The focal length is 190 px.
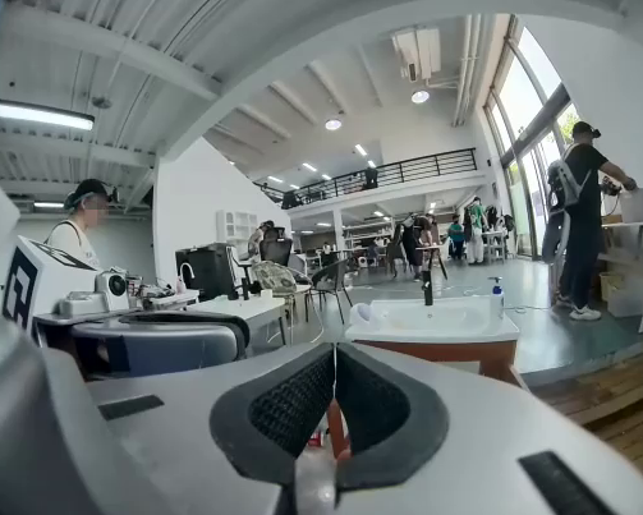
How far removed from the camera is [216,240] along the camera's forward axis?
3.808 metres

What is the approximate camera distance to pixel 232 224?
4.127 m

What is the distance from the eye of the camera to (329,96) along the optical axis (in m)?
5.403

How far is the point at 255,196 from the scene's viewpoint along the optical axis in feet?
16.535

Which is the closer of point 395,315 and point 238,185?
point 395,315

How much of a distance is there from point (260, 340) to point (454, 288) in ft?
8.767

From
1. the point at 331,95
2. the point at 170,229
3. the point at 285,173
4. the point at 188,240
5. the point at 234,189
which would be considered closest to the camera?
the point at 170,229

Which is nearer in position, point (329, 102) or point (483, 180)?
point (483, 180)

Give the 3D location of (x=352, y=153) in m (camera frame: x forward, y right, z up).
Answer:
(6.890, 1.157, 4.035)

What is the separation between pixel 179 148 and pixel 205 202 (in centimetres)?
150.2

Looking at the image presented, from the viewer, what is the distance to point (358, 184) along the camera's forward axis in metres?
7.071

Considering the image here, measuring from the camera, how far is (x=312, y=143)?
6.942m

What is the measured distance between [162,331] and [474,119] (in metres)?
7.257

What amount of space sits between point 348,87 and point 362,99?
0.766 m

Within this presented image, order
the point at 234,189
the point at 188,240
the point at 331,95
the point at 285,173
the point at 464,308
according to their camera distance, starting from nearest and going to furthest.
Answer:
1. the point at 464,308
2. the point at 188,240
3. the point at 234,189
4. the point at 331,95
5. the point at 285,173

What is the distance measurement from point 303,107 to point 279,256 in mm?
6111

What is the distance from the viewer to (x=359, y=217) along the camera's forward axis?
296.52 inches

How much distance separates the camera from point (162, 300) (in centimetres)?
171.1

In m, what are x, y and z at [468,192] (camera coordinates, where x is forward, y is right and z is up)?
(5.369, 5.012, 2.217)

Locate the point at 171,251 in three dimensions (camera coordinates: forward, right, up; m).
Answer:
(2.433, -2.152, 0.074)

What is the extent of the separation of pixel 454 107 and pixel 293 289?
24.748 ft

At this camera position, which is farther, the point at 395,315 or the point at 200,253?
the point at 200,253

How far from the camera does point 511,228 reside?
3.422 m
